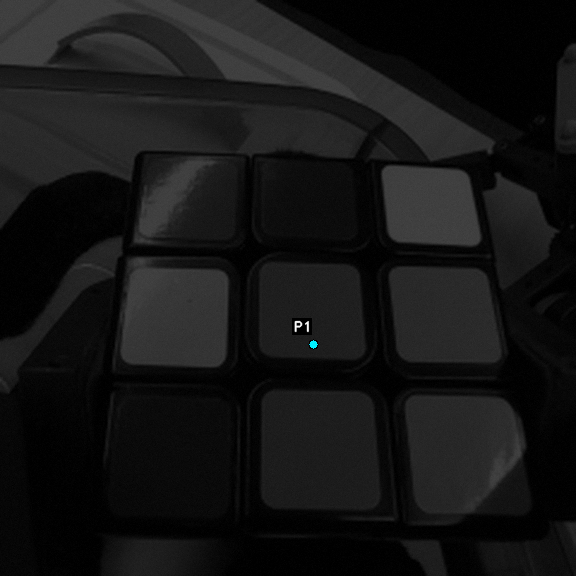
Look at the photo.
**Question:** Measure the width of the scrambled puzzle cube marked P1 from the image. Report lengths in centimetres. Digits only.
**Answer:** 6.2

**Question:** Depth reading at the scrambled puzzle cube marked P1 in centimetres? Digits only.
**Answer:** 8.1

